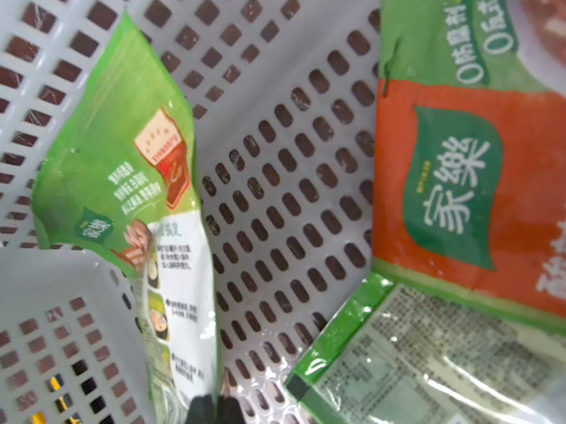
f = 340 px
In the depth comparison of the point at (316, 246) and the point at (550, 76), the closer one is the point at (550, 76).
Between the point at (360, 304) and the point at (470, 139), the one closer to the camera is the point at (470, 139).
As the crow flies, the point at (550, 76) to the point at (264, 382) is 14.9 cm.
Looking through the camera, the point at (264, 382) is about 16.6 cm away.
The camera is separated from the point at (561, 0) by 10.4 cm.
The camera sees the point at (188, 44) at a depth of 12.0 cm.
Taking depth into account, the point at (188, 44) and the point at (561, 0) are 10.6 cm apart.
